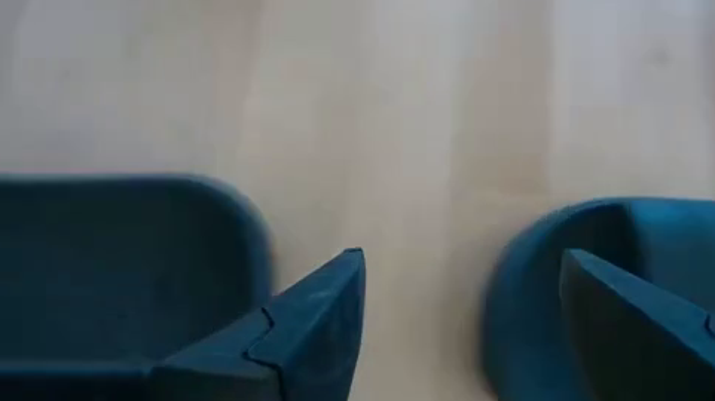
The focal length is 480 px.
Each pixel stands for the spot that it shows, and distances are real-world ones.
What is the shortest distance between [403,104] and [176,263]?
0.390 ft

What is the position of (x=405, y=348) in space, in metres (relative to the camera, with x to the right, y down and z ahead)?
(0.021, 0.063, 0.205)

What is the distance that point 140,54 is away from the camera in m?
0.213

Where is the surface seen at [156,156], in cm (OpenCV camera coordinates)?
(-8.2, -1.8, 20.6)

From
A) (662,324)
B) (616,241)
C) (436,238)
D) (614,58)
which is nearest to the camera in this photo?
(662,324)

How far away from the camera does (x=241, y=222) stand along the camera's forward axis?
202 mm

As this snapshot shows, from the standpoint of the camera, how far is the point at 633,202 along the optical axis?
7.33 inches

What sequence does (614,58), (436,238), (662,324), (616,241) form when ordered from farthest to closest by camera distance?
(614,58) > (436,238) > (616,241) > (662,324)

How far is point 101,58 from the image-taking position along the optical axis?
0.210 meters

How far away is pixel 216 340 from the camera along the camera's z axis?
67 mm

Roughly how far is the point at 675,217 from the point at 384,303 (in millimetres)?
123

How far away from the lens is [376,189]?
0.216 metres

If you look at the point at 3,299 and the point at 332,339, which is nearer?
the point at 332,339

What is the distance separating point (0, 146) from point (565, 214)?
0.230 metres

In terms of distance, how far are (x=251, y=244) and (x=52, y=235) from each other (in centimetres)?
7.3

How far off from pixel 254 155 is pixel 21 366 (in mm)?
177

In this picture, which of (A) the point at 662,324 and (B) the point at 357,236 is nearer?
(A) the point at 662,324

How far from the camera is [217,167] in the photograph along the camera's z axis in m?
0.208

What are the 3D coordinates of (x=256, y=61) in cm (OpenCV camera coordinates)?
(-4.5, -6.2, 21.9)

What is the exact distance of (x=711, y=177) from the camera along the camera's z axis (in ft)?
0.783

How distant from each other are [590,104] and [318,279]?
0.208 m

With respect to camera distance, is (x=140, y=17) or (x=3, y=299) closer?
(x=3, y=299)

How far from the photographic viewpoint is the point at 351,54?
225 millimetres
